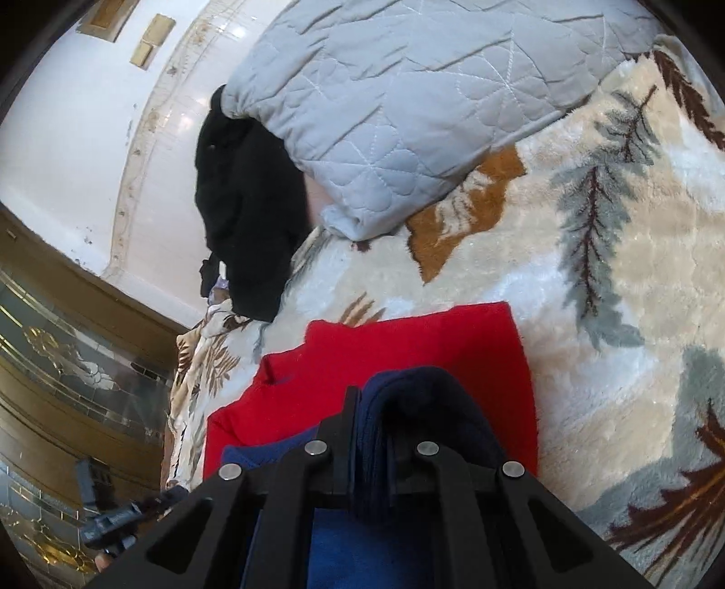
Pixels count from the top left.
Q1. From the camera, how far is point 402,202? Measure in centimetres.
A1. 22.3

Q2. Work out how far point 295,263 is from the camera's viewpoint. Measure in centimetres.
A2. 41.7

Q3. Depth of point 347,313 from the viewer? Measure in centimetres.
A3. 26.5

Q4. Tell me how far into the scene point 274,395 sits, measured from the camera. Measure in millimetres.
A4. 260

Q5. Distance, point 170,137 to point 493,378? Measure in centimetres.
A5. 93.1

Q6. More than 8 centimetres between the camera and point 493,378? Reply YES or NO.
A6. YES

